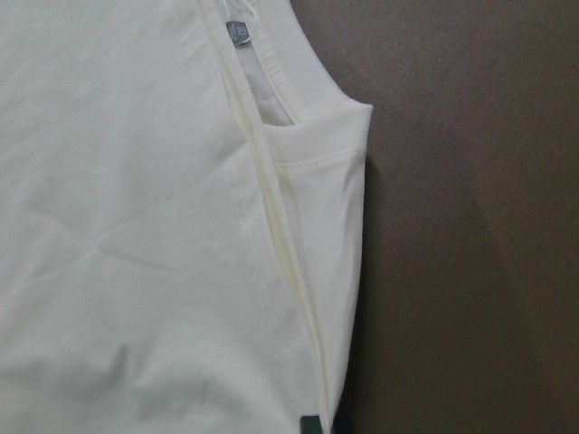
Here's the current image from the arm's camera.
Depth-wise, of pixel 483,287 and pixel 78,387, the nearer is pixel 483,287.
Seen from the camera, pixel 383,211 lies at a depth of 21.0 centimeters.
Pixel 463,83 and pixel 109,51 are 20.6 centimeters apart.
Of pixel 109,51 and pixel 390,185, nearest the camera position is pixel 390,185.
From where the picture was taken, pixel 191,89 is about 24.1 centimeters away.
